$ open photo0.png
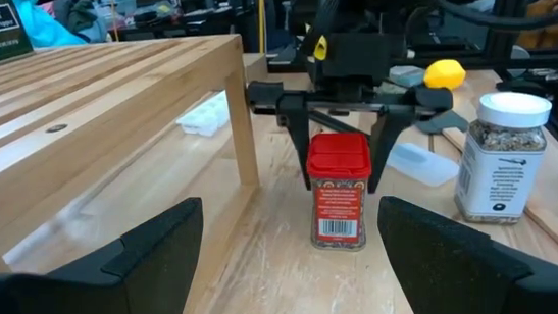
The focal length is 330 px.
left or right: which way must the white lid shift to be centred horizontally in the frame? Left
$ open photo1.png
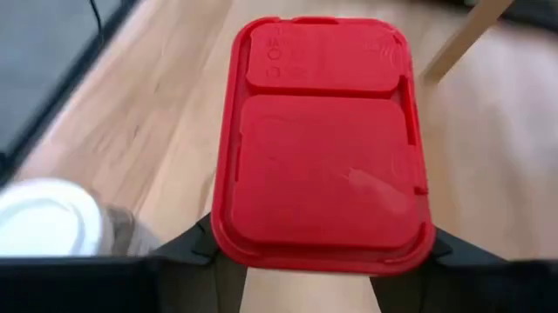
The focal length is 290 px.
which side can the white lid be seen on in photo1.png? Left
